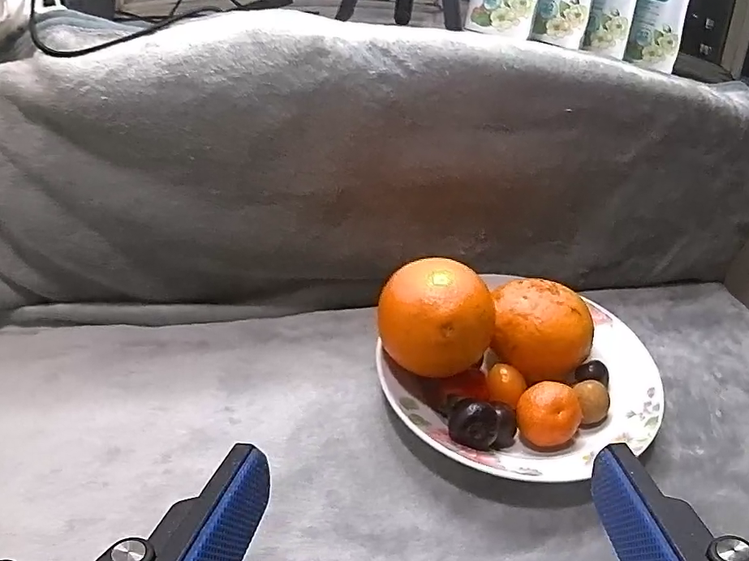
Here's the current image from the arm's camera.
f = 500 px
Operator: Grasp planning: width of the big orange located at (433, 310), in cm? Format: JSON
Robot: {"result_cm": 6.0}
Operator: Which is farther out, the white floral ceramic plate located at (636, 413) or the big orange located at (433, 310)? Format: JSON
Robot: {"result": "white floral ceramic plate"}
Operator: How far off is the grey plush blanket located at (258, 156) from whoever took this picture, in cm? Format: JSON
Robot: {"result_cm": 27.2}
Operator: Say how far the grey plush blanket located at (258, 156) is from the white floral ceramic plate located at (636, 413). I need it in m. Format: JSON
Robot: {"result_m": 0.276}
